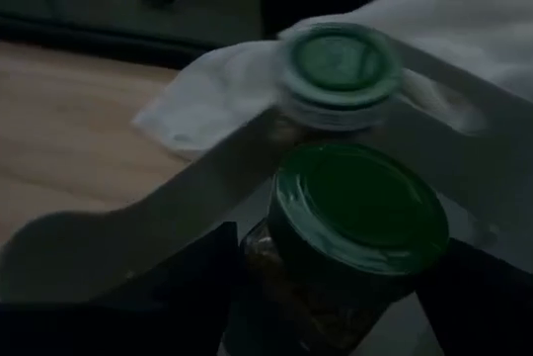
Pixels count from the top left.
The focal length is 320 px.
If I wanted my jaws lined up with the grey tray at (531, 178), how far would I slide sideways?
right by 10 cm

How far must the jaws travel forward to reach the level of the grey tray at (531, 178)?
5 cm

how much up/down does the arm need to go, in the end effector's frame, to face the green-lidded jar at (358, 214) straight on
up by 2 cm

